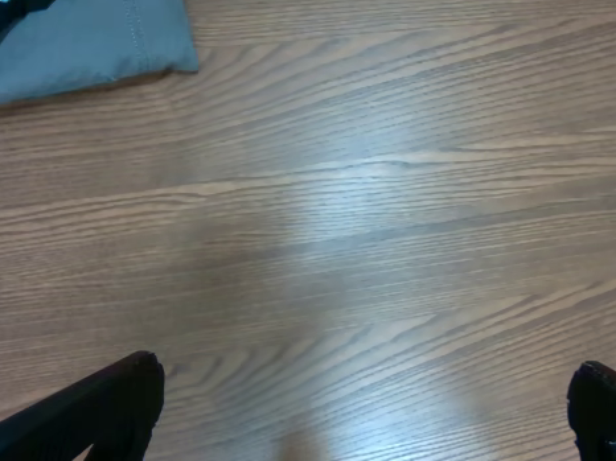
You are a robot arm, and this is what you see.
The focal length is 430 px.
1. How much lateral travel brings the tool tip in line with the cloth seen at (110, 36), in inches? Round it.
left 8
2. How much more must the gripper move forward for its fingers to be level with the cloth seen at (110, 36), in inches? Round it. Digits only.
12
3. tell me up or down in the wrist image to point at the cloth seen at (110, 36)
up
